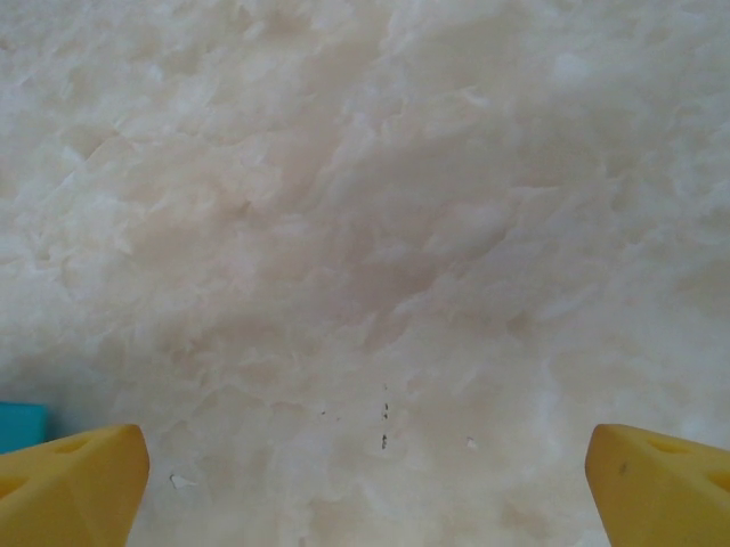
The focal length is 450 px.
Next: the spot at pixel (x=257, y=145) or the spot at pixel (x=311, y=402), which is closer to the camera? That's the spot at pixel (x=311, y=402).
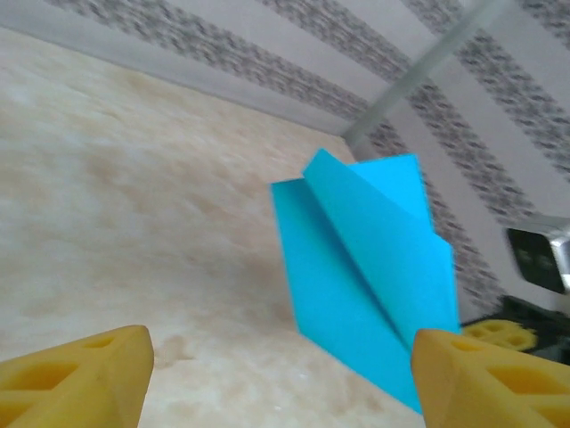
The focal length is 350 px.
Next: the spot at pixel (x=505, y=199) or the spot at pixel (x=527, y=397), which is closer to the camera? That's the spot at pixel (x=527, y=397).
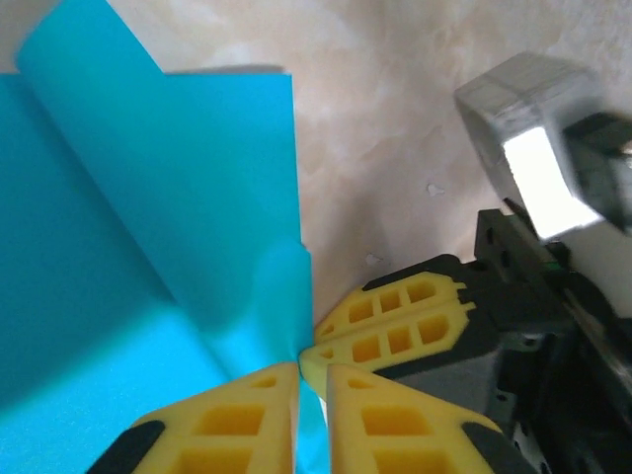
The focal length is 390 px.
Next: the spot at pixel (x=143, y=192) or the spot at pixel (x=439, y=87), which is closer to the camera? That's the spot at pixel (x=143, y=192).
